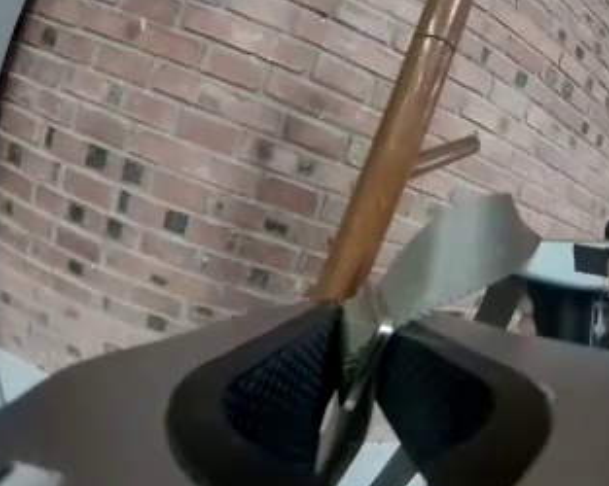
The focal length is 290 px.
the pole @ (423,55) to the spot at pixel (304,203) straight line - 39 centimeters.
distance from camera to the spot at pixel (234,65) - 43 centimeters.
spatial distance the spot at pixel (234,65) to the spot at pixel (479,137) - 50 centimeters.
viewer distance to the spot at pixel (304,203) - 53 centimeters.
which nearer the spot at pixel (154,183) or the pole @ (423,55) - The pole @ (423,55).
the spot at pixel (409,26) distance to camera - 41 centimeters.
